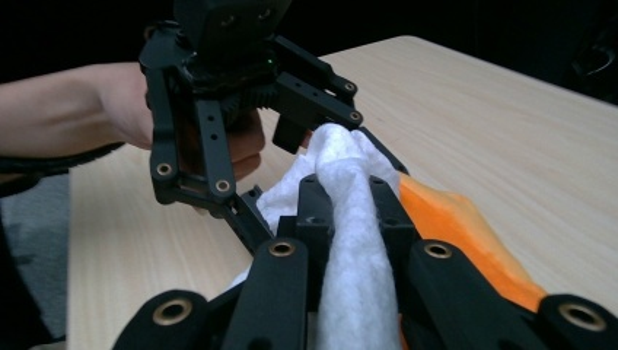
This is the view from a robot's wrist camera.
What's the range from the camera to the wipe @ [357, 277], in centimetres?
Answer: 6.4 cm
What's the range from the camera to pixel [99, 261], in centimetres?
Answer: 25.4 cm
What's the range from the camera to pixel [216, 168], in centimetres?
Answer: 13.0 cm
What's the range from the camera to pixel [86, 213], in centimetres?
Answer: 29.6 cm
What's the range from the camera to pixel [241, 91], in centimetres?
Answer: 16.3 cm
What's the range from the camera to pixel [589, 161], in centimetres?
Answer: 31.8 cm
